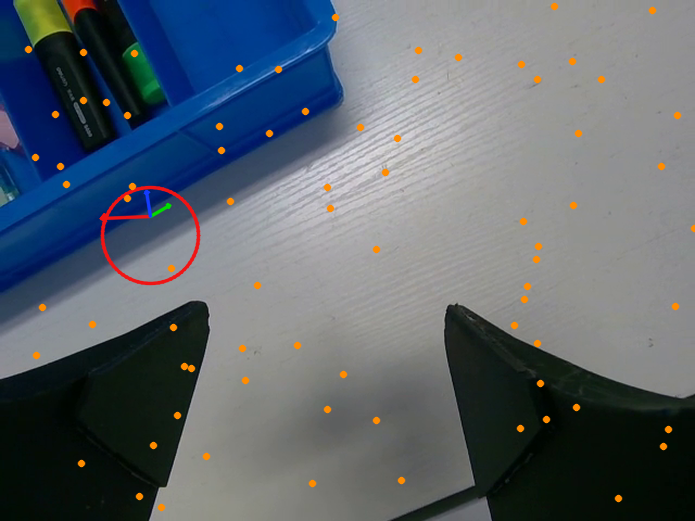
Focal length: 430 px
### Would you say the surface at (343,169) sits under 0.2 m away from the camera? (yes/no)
no

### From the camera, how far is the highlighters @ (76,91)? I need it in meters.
~0.266 m

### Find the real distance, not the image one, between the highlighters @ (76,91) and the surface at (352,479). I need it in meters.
~0.302 m

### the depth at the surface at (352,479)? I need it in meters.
~0.272 m

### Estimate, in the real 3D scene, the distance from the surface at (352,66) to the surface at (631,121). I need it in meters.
~0.171 m

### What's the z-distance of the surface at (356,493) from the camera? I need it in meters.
~0.272 m

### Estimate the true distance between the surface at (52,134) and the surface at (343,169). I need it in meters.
~0.176 m

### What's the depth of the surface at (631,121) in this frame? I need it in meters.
~0.251 m

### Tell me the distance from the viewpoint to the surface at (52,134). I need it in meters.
~0.252 m

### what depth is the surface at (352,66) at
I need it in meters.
~0.267 m

